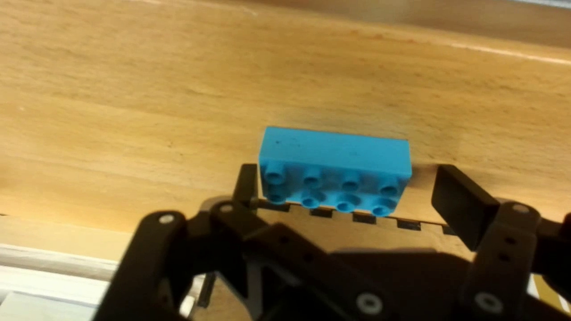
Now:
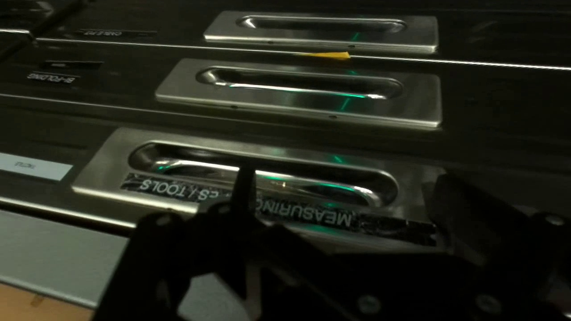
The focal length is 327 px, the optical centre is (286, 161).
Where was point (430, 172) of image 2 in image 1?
moved
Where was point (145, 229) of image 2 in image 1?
on the gripper
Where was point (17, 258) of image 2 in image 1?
out of view
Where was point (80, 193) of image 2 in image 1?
out of view
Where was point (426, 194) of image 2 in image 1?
moved
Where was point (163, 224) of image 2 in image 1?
on the gripper
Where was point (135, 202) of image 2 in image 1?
out of view
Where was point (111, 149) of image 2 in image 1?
out of view
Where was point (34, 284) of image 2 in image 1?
out of view
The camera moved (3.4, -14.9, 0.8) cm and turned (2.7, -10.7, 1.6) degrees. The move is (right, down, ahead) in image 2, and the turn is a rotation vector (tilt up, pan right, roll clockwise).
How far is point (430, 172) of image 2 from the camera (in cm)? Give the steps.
In image 1: it moved, so can't triangulate
Depth by eye ≈ 17.8 cm
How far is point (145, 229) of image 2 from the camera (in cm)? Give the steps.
In image 1: it moves with the camera, so can't triangulate
Depth by eye ≈ 10.1 cm
